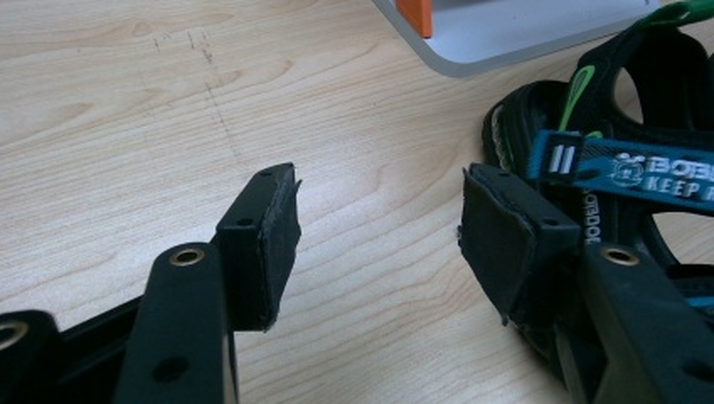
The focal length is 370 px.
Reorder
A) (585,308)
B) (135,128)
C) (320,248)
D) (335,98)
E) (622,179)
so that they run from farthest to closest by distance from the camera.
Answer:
(335,98) → (135,128) → (320,248) → (622,179) → (585,308)

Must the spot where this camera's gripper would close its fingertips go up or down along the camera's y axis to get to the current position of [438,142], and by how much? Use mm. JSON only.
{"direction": "up", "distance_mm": 31}

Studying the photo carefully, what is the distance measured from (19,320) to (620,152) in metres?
0.167

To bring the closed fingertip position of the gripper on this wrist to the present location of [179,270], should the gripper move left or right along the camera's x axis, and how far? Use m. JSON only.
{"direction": "left", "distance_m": 0.039}

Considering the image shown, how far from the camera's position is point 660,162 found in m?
0.121

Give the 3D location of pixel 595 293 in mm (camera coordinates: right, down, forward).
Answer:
(42, 16, 64)

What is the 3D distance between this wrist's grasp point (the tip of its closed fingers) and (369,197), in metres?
0.083

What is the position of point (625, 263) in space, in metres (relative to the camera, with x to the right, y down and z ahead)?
(0.050, 0.011, 0.068)

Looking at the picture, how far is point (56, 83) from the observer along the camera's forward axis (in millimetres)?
202

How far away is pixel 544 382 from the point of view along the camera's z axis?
0.507 ft

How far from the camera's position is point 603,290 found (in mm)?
62

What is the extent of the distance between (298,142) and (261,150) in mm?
21

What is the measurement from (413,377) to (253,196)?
105mm

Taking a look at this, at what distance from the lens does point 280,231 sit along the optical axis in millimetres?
90

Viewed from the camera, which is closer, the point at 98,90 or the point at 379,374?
the point at 379,374

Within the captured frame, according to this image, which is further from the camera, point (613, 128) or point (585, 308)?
point (613, 128)

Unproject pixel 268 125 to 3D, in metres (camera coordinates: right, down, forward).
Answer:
(-0.050, -0.044, 0.207)

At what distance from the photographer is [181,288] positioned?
66mm

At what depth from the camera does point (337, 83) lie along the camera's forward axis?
232mm

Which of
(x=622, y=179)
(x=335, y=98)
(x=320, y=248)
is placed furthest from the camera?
(x=335, y=98)

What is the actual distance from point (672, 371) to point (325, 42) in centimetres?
25.1

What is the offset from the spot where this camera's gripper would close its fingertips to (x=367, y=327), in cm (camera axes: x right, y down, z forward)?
(0.0, 5.8, 4.9)

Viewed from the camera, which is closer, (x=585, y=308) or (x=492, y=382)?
(x=585, y=308)

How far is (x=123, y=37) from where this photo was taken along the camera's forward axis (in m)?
0.228

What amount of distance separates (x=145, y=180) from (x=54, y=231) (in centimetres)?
4.2

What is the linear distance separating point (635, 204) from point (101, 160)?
23.3 cm

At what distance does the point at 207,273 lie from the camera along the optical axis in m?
0.070
